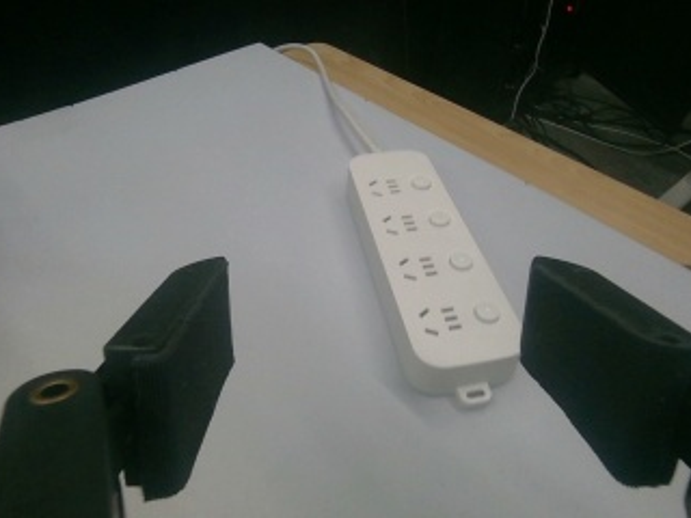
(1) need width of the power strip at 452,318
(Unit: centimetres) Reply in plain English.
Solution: Approximately 7.3 cm.
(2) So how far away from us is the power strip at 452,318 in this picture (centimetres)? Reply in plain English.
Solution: It's 27.4 cm away.
